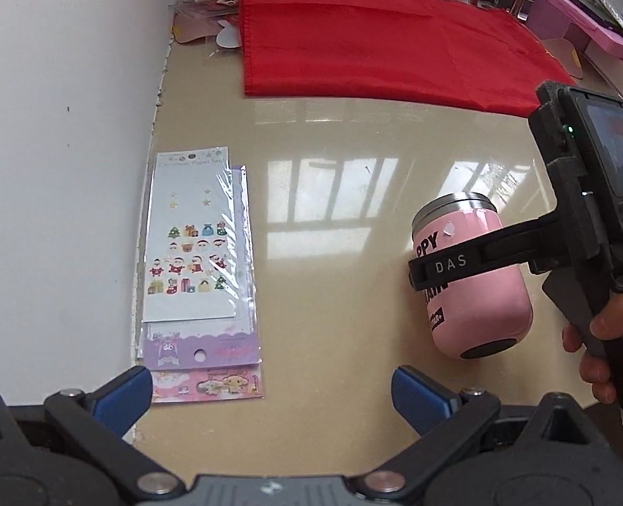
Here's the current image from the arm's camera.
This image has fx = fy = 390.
A string stretched from the point at (264, 373) to the point at (108, 437) would measure 22.4 cm.
The camera sees the point at (486, 332) at a depth of 24.9 cm.
In camera coordinates, the point at (138, 316) has a depth of 29.1 cm.
From the point at (453, 262) to the point at (486, 332) it is 7.8 cm.
